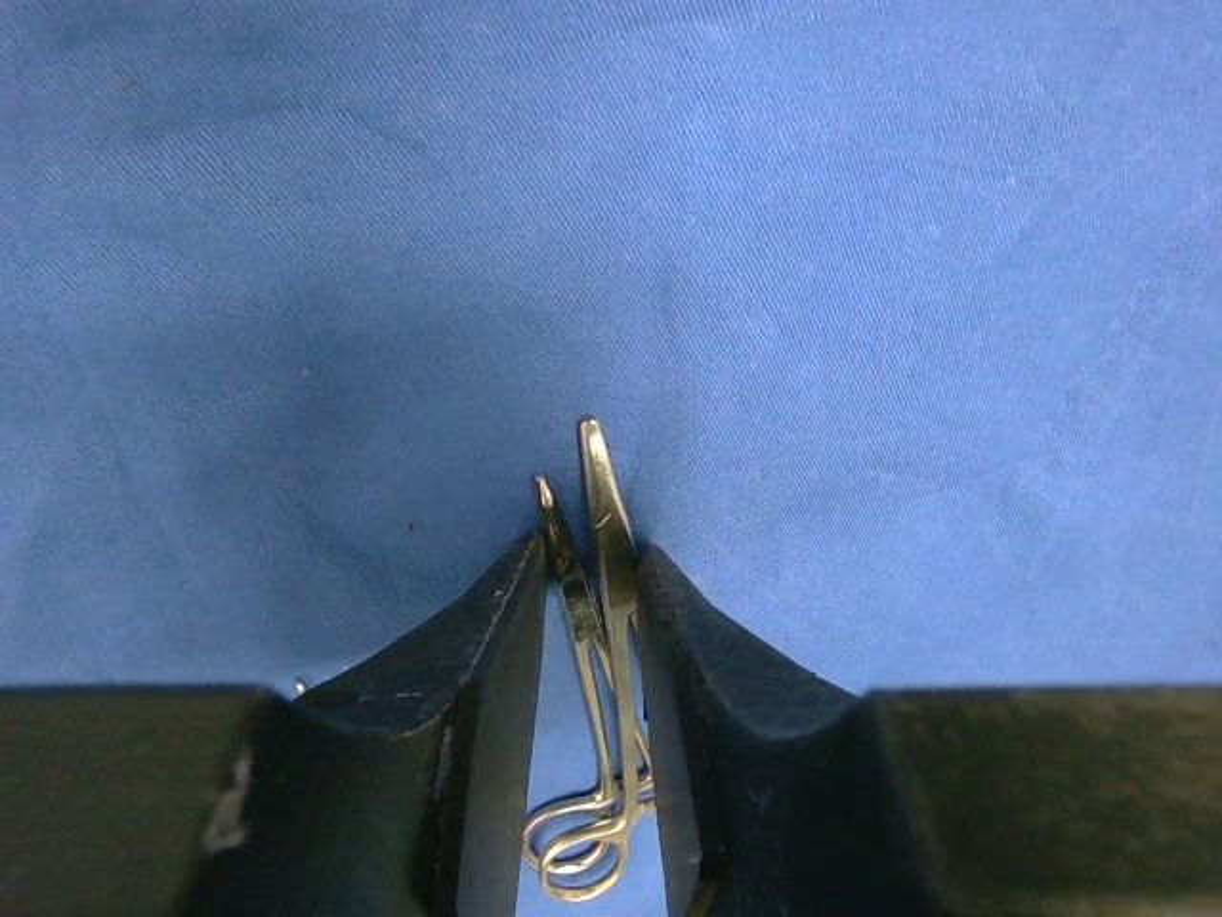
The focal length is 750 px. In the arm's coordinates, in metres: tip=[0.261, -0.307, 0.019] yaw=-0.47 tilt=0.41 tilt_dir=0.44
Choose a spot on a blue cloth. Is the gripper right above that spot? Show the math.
Blue cloth: pixel (867, 268)
Where the gripper would land: (587, 558)
Offset right in the picture ≈ 0.049 m
Offset up in the picture ≈ 0.055 m
Picture right, in the arm's axes = (cos(yaw), sin(yaw)) = (cos(-0.47), sin(-0.47)) = (0.892, -0.453)
Picture up, in the arm's axes = (-sin(yaw), cos(yaw)) = (0.453, 0.892)
Move = offset right × picture right + offset up × picture up = 0.049 × (0.892, -0.453) + 0.055 × (0.453, 0.892) = (0.069, 0.027) m
New position = tip + move = (0.261, -0.307) + (0.069, 0.027) = (0.330, -0.280) m
Length of the move = √(0.069² + 0.027²) = 0.074 m
Lined up (within 0.02 m)? 0.074 ≥ 0.02, so no
